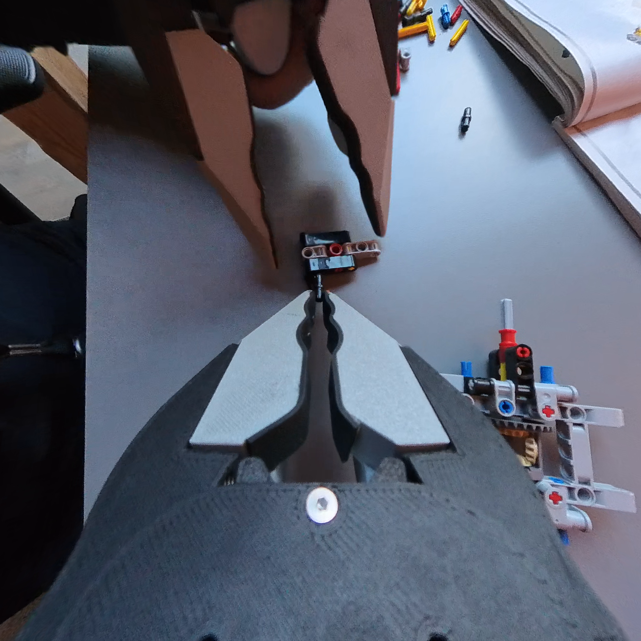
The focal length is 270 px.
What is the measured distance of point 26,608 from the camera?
0.72 meters

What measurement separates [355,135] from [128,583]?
16.1 cm

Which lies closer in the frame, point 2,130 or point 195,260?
point 195,260

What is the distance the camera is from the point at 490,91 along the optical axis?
0.19m

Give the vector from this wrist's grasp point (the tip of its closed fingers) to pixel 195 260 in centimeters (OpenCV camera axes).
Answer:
(-8.3, -2.6, 2.8)

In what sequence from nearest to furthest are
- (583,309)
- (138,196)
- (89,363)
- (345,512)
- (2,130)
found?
(345,512)
(583,309)
(89,363)
(138,196)
(2,130)

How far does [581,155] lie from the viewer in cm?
16.7

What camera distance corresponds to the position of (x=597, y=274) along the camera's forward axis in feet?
0.49

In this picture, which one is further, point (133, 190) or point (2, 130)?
point (2, 130)

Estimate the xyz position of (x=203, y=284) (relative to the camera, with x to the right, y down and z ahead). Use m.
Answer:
(-0.076, -0.023, 0.176)

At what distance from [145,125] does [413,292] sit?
24.9 cm

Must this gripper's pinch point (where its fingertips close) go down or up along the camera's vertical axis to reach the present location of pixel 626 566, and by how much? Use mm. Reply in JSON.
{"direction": "down", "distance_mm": 120}

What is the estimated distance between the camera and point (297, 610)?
0.04 metres

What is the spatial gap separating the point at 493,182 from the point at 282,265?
0.14 meters

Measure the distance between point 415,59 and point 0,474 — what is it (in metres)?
0.42

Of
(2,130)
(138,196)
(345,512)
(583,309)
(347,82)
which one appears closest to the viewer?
(345,512)

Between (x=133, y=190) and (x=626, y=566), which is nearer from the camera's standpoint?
(x=626, y=566)

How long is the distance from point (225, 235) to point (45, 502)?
25.8 centimetres

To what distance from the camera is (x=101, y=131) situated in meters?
0.22

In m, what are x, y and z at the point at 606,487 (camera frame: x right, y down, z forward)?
(0.120, 0.070, 0.113)

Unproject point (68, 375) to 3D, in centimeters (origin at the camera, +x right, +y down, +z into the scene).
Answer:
(-20.5, 4.5, 21.9)

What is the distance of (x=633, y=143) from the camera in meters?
0.16

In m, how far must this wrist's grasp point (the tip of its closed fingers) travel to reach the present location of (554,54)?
0.21

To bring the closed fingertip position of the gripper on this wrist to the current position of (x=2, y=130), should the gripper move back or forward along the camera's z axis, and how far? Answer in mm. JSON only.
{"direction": "forward", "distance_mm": 1126}

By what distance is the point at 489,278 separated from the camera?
156 mm

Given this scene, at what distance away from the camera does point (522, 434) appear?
116 mm

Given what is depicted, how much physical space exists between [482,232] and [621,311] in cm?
8.1
